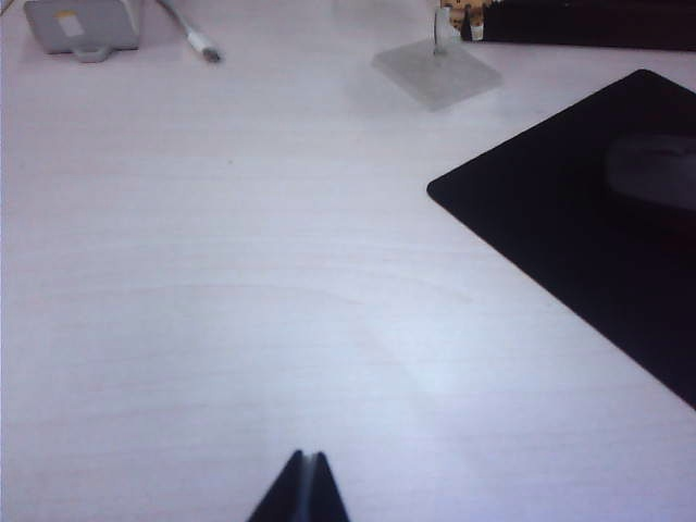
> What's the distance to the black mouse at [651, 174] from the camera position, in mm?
Approx. 236 mm
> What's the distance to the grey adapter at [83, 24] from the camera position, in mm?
Approx. 292 mm
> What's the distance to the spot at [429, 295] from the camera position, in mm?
Approx. 212 mm
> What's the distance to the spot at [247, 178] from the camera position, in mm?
Approx. 250 mm
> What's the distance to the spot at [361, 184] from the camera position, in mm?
Approx. 253 mm
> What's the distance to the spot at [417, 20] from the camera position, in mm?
Approx. 372 mm
